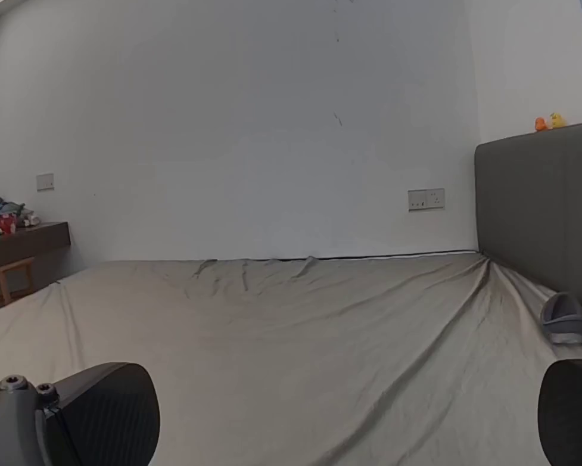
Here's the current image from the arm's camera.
How far into the scene is the spot at pixel (389, 226), counting from the camera (metres)? Return JSON.
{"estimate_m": 1.50}
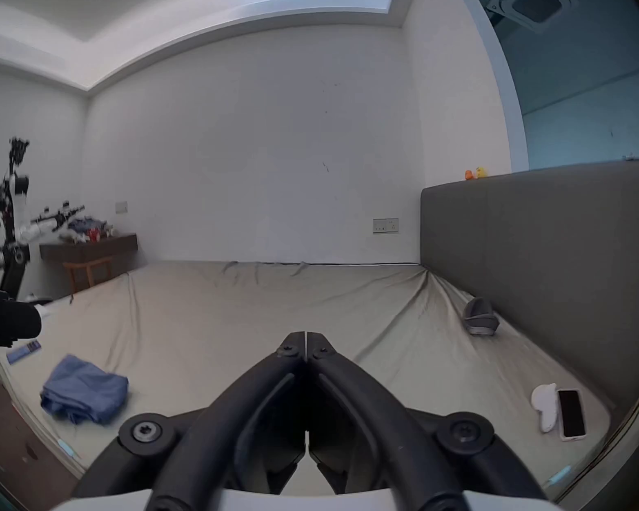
How far into the scene is the spot at pixel (372, 61), counting from the camera (metres)? Return JSON.
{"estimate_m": 1.23}
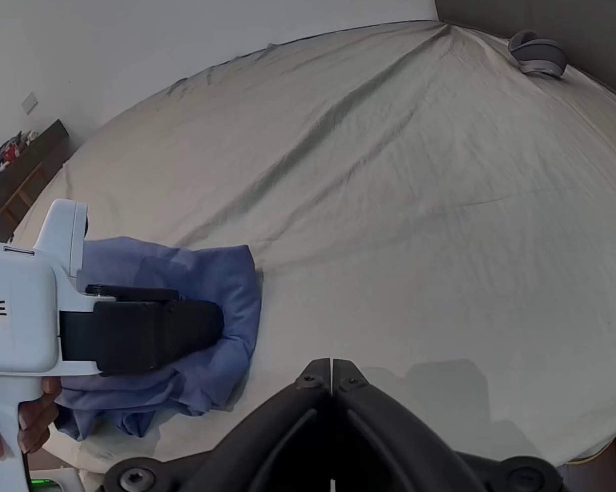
How far into the scene is the spot at pixel (366, 47), counting from the camera (metres)? Return JSON.
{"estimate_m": 0.67}
